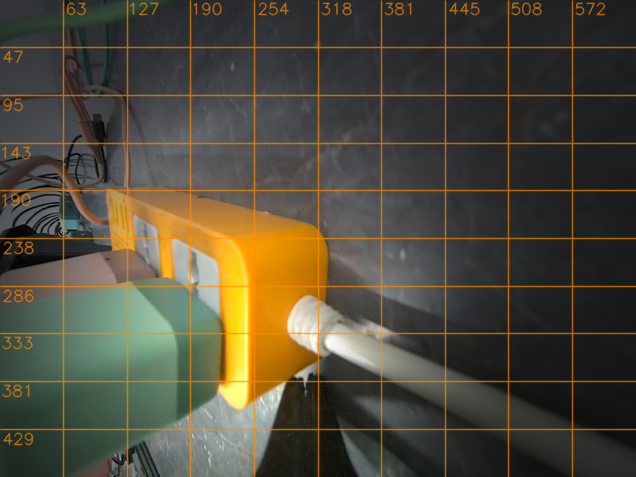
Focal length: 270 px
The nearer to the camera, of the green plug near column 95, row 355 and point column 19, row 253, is the green plug near column 95, row 355.
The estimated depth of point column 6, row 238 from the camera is 18.0 centimetres.
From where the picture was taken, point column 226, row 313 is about 7.3 centimetres away.
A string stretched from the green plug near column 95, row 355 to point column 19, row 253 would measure 18.0 centimetres.
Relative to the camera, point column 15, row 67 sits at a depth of 48.0 centimetres.
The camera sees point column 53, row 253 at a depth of 16.8 centimetres.
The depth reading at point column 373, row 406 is 8.3 centimetres.
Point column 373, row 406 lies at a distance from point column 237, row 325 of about 4.8 centimetres.
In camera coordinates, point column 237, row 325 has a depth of 7.0 centimetres.
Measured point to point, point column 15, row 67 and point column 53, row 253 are 60.7 centimetres apart.
